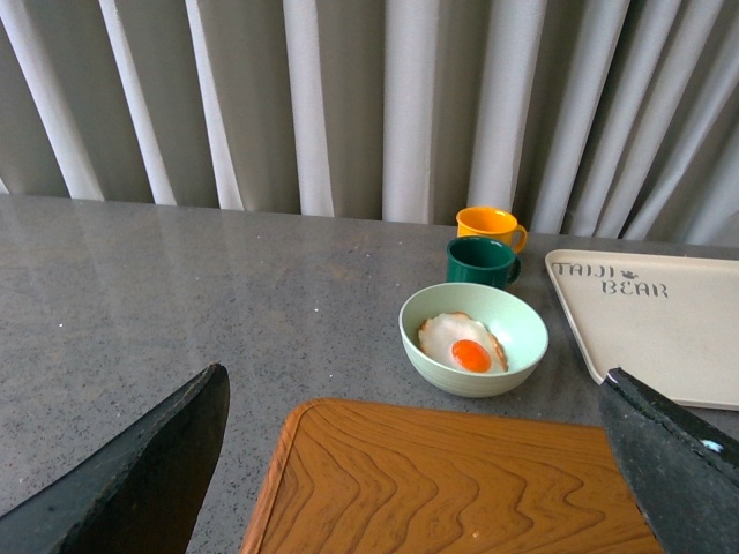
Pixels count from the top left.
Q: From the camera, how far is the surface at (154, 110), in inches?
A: 25
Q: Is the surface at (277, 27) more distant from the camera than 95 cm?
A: no
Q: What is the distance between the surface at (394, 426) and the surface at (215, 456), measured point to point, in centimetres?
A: 28
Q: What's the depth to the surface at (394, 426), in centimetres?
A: 36
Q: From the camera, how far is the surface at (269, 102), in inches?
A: 26
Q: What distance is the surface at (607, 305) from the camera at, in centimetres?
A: 53
